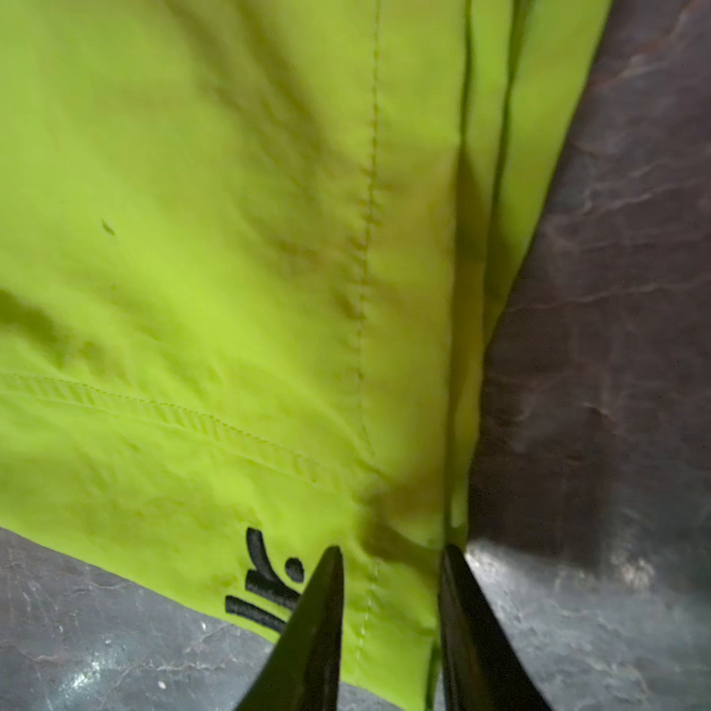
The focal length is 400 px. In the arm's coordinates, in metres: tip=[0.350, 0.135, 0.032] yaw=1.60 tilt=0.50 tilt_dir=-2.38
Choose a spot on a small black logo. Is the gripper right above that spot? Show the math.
Small black logo: pixel (269, 585)
Spot straight below the gripper: (396, 545)
Error right in the picture ≈ -0.044 m
Error up in the picture ≈ -0.023 m
Picture right, in the arm's axes = (cos(yaw), sin(yaw)) = (cos(1.60), sin(1.60)) = (-0.029, 1.000)
Picture up, in the arm's axes = (-sin(yaw), cos(yaw)) = (-1.000, -0.029)
Move = error right · picture right + error up · picture up = -0.044 · (-0.029, 1.000) + (-0.023) · (-1.000, -0.029) = (0.024, -0.043) m
Goal = tip + move = (0.350, 0.135) + (0.024, -0.043) = (0.374, 0.092) m
Length of the move = √(0.024² + (-0.043)²) = 0.049 m
Lined up (within 0.02 m)? 0.049 ≥ 0.02, so no
